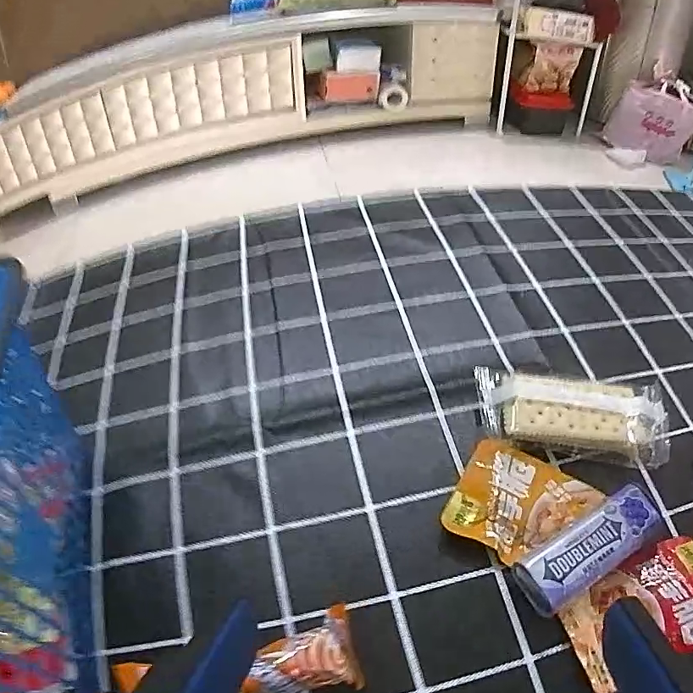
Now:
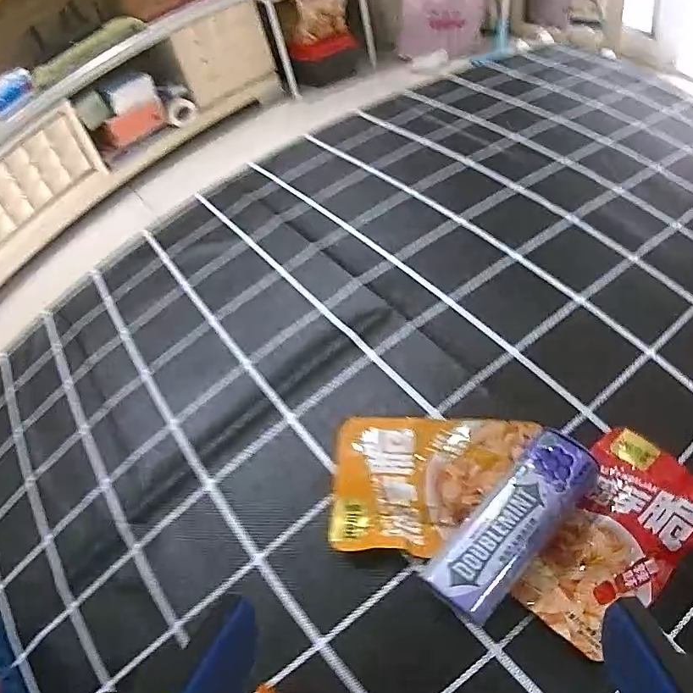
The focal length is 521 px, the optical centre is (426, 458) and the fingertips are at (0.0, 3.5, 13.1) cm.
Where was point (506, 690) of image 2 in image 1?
out of view
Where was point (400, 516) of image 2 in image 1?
[501, 526]
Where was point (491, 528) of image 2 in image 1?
[582, 544]
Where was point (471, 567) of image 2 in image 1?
[561, 568]
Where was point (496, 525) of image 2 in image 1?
[586, 543]
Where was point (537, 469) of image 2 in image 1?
[623, 512]
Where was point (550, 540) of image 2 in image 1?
[603, 590]
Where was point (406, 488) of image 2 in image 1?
[515, 507]
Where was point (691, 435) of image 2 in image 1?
out of view
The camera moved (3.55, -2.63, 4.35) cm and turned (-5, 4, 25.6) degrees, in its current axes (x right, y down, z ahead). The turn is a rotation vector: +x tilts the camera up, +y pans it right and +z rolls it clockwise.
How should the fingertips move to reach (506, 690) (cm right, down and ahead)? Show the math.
Match in image 1: out of view, so can't triangulate
Estimated depth ~ 18.1 cm
Right of the camera ~ 3.0 cm
Down from the camera ~ 8.8 cm
From the fingertips = (right, down, depth) - fingertips = (3.0, 8.8, 18.1) - (0.0, 3.5, 13.1) = (3.0, 5.3, 5.0) cm
Would closing now pinch that exact spot? no
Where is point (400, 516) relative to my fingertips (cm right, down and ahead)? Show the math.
Match in image 1: (501, 526)
Lens distortion: small
With the camera's turn undone = (501, 526) rotated by (5, -4, -25.6) degrees = (477, 451)
Disparity in x = 477 - 400 = 77 px
Pixels from centre = 477 - 426 = 51 px
Depth = (focal length * move right - pixels from centre * move ahead) / disparity = (521 * 3.55 - 51 * 4.35) / 77 = (1849.55 - 221.85) / 77 = 1627.7 / 77 = 21.1 cm
Right of the camera = (x - centre x) * depth / focal length = (400 - 426) * 21.1 / 521 = -1.1 cm
Down from the camera = (y - centre y) * depth / focal length = (516 - 458) * 21.1 / 521 = 2.3 cm
From the fingertips = (right, down, depth) - fingertips = (-1.1, 2.3, 21.1) - (0.0, 3.5, 13.1) = (-1.1, -1.2, 8.0) cm
Would closing now pinch that exact spot? no
